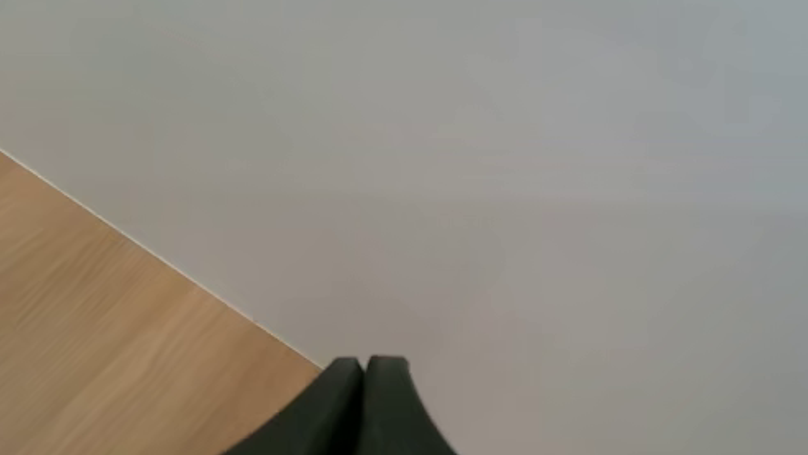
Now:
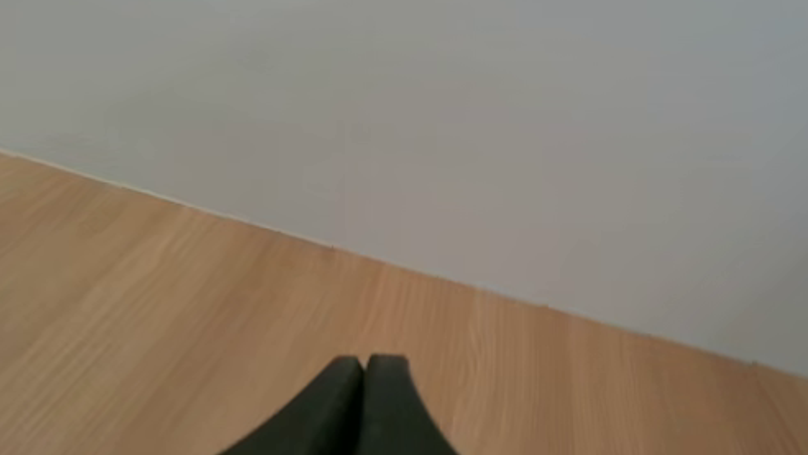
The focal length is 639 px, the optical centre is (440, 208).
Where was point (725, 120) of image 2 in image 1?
[735, 445]
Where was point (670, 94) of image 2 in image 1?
[681, 404]
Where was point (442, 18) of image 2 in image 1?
[447, 258]
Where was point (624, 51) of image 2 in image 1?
[639, 355]
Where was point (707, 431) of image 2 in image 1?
out of view
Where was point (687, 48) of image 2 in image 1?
[710, 378]
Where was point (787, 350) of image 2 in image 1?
out of view
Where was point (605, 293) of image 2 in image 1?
out of view
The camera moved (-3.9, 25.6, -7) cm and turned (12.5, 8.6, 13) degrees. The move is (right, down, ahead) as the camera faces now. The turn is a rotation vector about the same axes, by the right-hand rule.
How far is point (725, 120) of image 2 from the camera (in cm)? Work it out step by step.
Match in image 1: (735, 445)
Lens distortion: small
With the camera's turn undone = (735, 445) rotated by (-12.5, -8.6, -13) degrees = (710, 529)
Parallax in y = 529 - 120 = 409 px
Pixels from centre = 529 - 208 = 321 px
Depth = (focal length * move down - pixels from centre * move ahead) / parallax = (639 * 25.6 - 321 * (-7)) / 409 = (16358.4 - (-2247)) / 409 = 18605.4 / 409 = 45.5 cm
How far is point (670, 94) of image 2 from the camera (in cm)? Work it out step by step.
Match in image 1: (681, 404)
Lens distortion: small
With the camera's turn undone = (681, 404) rotated by (-12.5, -8.6, -13) degrees = (647, 501)
Parallax in y = 501 - 94 = 407 px
Pixels from centre = 501 - 208 = 293 px
Depth = (focal length * move down - pixels from centre * move ahead) / parallax = (639 * 25.6 - 293 * (-7)) / 407 = (16358.4 - (-2051)) / 407 = 18409.4 / 407 = 45.2 cm
